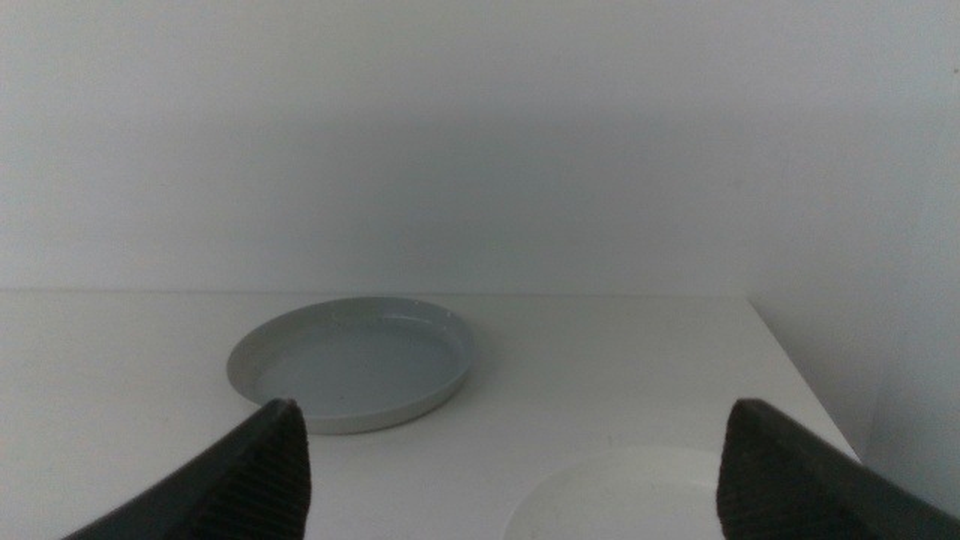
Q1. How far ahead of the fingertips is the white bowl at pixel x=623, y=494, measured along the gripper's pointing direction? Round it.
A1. 23 cm

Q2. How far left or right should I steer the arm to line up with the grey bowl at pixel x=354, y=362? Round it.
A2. 11 cm left

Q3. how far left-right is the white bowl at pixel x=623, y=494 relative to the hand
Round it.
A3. 8 cm right

